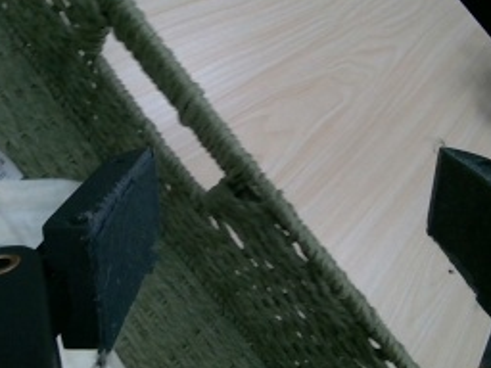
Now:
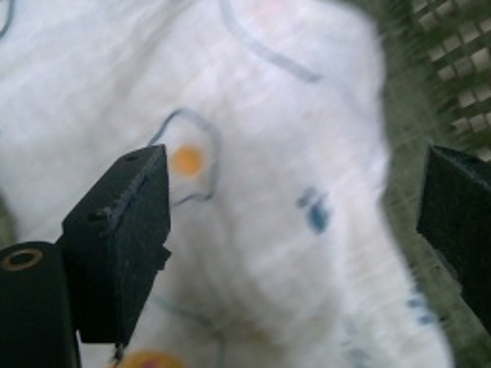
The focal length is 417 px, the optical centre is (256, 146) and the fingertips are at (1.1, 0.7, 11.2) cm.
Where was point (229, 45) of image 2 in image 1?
out of view
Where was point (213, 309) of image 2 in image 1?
out of view
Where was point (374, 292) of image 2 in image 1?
out of view
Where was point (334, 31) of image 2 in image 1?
[46, 201]
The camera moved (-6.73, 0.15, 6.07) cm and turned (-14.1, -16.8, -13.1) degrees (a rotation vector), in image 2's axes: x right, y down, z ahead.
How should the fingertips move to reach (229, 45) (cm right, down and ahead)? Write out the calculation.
Same point in image 1: out of view, so can't triangulate
Depth by eye ≈ 12.7 cm
Right of the camera = (x − centre x) × depth ÷ focal length = (229 − 256) × 12.7 ÷ 417 = -0.8 cm
Down from the camera = (y − centre y) × depth ÷ focal length = (45 − 146) × 12.7 ÷ 417 = -3.1 cm
From the fingertips = (right, down, depth) − fingertips = (-0.8, -3.1, 12.7) − (1.1, 0.7, 11.2) = (-1.9, -3.8, 1.5) cm
Between the fingers? no
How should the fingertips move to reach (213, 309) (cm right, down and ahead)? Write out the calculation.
Same point in image 1: out of view, so can't triangulate
Depth by eye ≈ 12.8 cm
Right of the camera = (x − centre x) × depth ÷ focal length = (213 − 256) × 12.8 ÷ 417 = -1.3 cm
Down from the camera = (y − centre y) × depth ÷ focal length = (309 − 146) × 12.8 ÷ 417 = 5.0 cm
From the fingertips = (right, down, depth) − fingertips = (-1.3, 5.0, 12.8) − (1.1, 0.7, 11.2) = (-2.4, 4.3, 1.6) cm
Between the fingers? no
